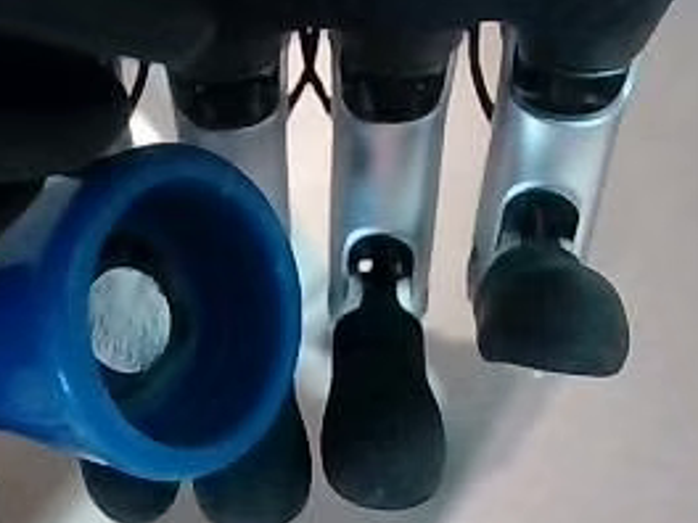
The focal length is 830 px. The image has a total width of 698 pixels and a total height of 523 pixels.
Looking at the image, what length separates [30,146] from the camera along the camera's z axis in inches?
2.78

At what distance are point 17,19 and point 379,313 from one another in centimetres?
9.0

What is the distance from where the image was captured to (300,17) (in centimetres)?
10.4

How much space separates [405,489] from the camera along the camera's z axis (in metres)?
0.123

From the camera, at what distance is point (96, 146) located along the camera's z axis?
78mm

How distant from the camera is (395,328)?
141 millimetres

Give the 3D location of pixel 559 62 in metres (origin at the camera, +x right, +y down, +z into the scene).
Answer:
(0.028, -0.025, 0.123)

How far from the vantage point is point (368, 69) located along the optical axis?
14.0 centimetres

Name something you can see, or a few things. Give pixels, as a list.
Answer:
- blue grip (141, 331)

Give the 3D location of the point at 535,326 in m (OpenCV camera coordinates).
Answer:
(0.028, 0.010, 0.130)

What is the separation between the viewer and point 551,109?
13.5 cm

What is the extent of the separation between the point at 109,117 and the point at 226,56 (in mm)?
54

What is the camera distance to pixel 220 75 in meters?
0.132
